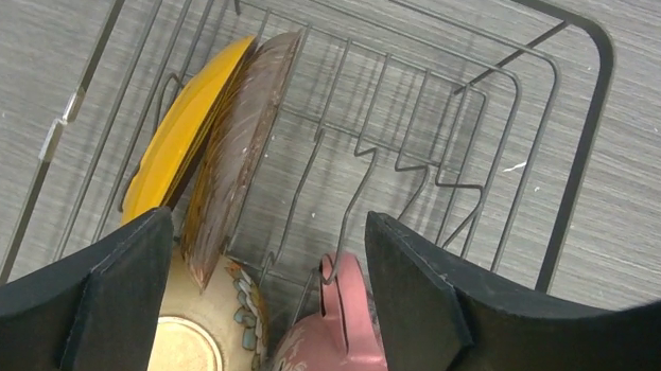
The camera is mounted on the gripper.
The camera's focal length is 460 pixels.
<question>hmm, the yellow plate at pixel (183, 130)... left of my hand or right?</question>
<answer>left</answer>
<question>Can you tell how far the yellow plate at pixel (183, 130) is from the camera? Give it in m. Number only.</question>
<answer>0.190</answer>
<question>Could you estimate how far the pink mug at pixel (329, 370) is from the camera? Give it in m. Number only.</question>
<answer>0.207</answer>
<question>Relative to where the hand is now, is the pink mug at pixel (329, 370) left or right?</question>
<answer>right</answer>
